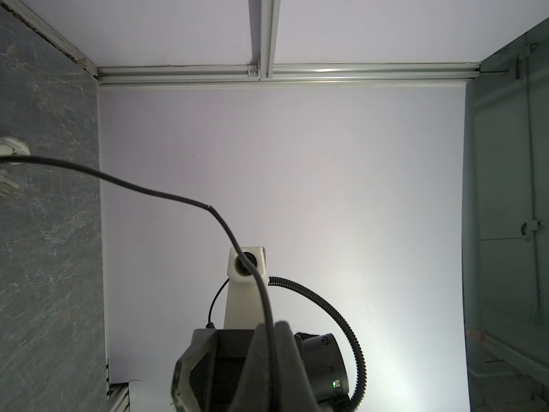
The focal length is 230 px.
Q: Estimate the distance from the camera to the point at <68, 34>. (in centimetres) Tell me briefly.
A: Approximately 42.0 cm.
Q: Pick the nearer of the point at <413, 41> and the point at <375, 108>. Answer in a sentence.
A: The nearer one is the point at <413, 41>.
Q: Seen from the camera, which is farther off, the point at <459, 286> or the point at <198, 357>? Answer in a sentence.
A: The point at <459, 286> lies farther out.
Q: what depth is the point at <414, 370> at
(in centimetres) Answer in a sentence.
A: It's roughly 66.6 cm from the lens.
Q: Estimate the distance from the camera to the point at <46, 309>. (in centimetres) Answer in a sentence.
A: The point at <46, 309> sits about 35.9 cm away.
